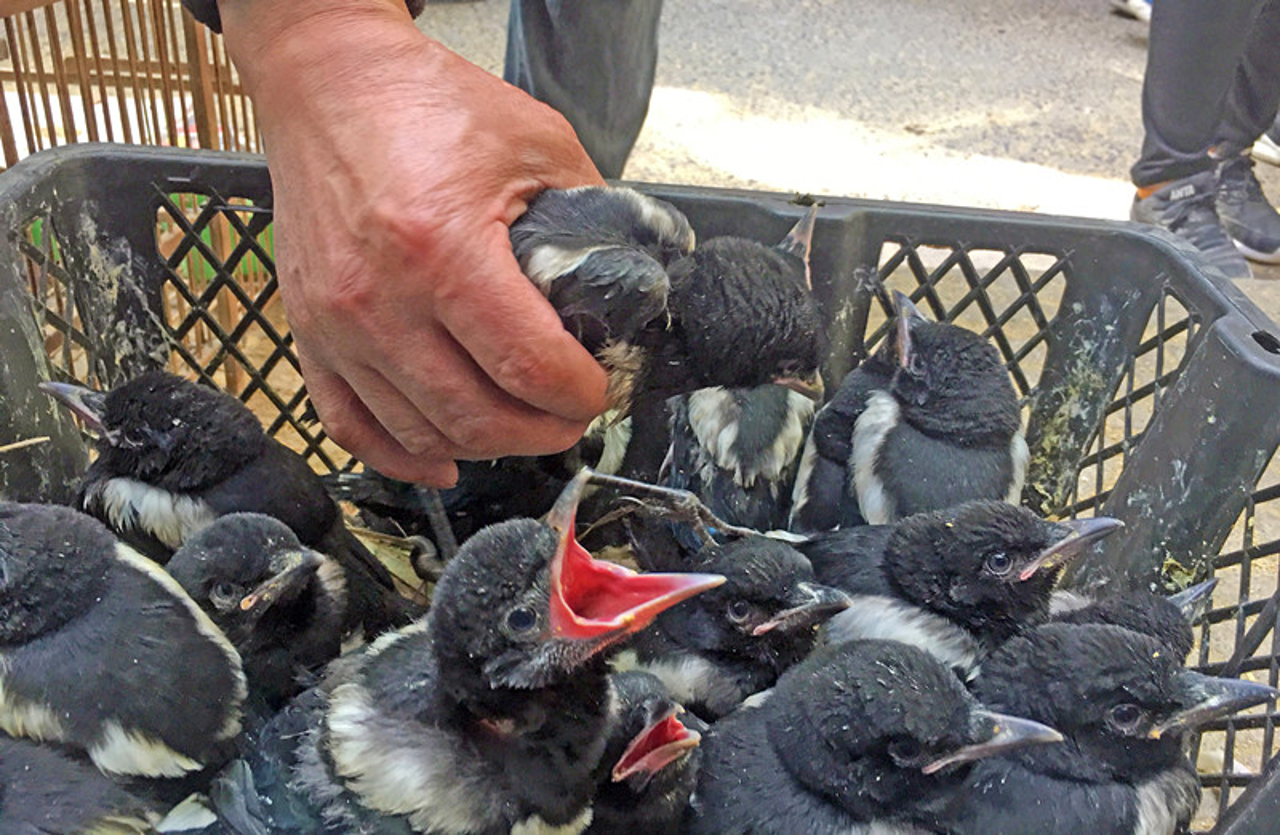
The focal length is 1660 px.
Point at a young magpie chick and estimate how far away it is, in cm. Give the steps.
Location: (210, 480)
Opposite edges: (40, 384), (415, 611)
Apparent size = √((415 - 40)² + (611 - 384)²) = 438 px
Real size ≈ 14.8 cm
Distance = focal length · real size / apparent size = 1660 · 14.8 / 438 = 56.1 cm
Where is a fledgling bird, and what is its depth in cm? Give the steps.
Location: (468, 698)
Opposite edges: (266, 827), (722, 578)
Apparent size = √((722 - 266)² + (827 - 578)²) = 520 px
Real size ≈ 14.2 cm
Distance = focal length · real size / apparent size = 1660 · 14.2 / 520 = 45.3 cm
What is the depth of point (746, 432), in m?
0.599
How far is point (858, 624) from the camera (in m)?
0.553
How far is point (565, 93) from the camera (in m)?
0.813
